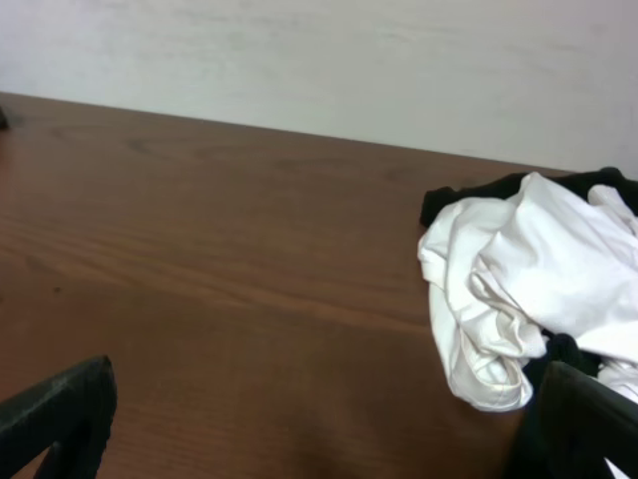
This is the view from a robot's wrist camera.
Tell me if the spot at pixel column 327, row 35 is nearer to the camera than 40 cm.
Nope
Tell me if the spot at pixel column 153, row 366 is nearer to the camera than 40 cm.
Yep
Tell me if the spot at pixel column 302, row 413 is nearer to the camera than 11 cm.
Nope
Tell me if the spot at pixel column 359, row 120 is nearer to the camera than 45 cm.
Nope
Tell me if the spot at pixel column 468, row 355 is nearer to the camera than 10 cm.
Nope
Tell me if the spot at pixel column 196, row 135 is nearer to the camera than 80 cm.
Yep
